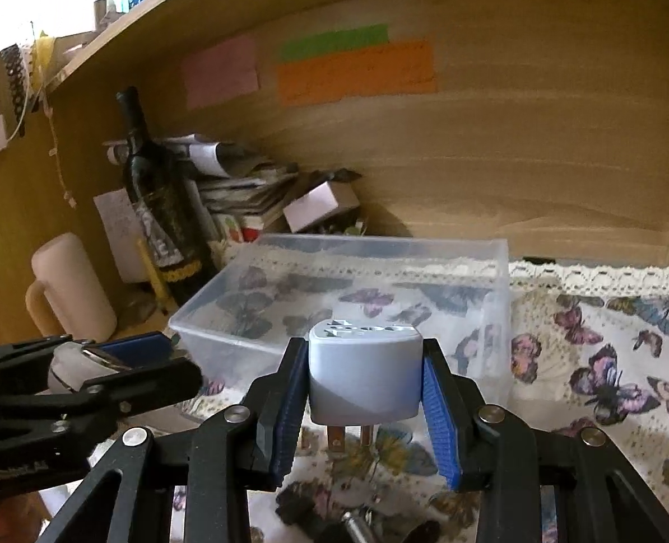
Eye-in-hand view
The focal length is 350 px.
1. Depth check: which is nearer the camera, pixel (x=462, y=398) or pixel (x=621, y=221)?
Pixel (x=462, y=398)
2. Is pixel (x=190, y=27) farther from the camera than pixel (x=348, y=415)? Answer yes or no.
Yes
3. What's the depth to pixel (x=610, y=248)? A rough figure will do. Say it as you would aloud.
Three hundred thirty-three millimetres
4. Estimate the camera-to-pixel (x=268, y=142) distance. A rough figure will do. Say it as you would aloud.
Four hundred sixty-six millimetres
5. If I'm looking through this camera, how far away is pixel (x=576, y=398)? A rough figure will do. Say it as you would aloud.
Two hundred three millimetres
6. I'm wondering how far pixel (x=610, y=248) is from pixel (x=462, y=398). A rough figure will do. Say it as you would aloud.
Four hundred five millimetres
